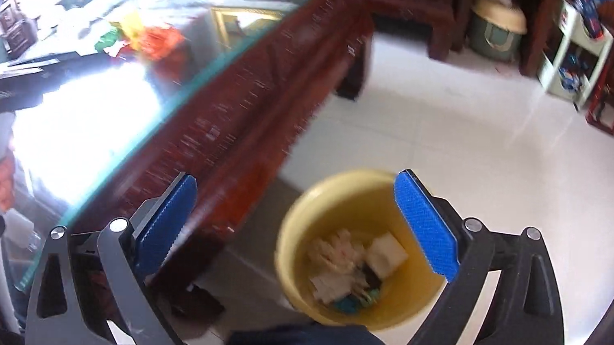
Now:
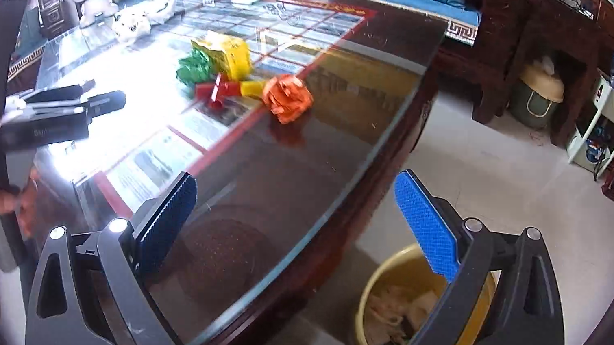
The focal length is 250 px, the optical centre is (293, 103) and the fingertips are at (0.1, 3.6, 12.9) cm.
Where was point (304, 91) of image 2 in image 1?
[170, 31]
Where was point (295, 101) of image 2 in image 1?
[164, 41]
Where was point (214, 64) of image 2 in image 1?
[120, 33]
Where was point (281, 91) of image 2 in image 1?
[150, 35]
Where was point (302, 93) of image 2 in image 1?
[167, 33]
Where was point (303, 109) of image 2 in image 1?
[172, 47]
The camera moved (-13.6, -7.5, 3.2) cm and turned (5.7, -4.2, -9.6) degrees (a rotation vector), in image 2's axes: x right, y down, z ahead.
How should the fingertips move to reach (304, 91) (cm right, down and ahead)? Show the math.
In image 1: (170, 31)
Lens distortion: too large to triangulate
Depth ≈ 28.5 cm
Right of the camera = (x − centre x) × depth ÷ focal length = (304 − 293) × 28.5 ÷ 250 = 1.3 cm
Down from the camera = (y − centre y) × depth ÷ focal length = (91 − 103) × 28.5 ÷ 250 = -1.4 cm
From the fingertips = (right, down, depth) − fingertips = (1.3, -1.4, 28.5) − (0.1, 3.6, 12.9) = (1.2, -5.0, 15.6) cm
Between the fingers? no
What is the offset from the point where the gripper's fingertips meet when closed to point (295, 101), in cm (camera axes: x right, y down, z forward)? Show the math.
In image 1: (164, 41)
Lens distortion: too large to triangulate
Depth ≈ 27.7 cm
Right of the camera = (x − centre x) × depth ÷ focal length = (295 − 293) × 27.7 ÷ 250 = 0.2 cm
Down from the camera = (y − centre y) × depth ÷ focal length = (101 − 103) × 27.7 ÷ 250 = -0.2 cm
From the fingertips = (right, down, depth) − fingertips = (0.2, -0.2, 27.7) − (0.1, 3.6, 12.9) = (0.1, -3.8, 14.8) cm
Between the fingers? no
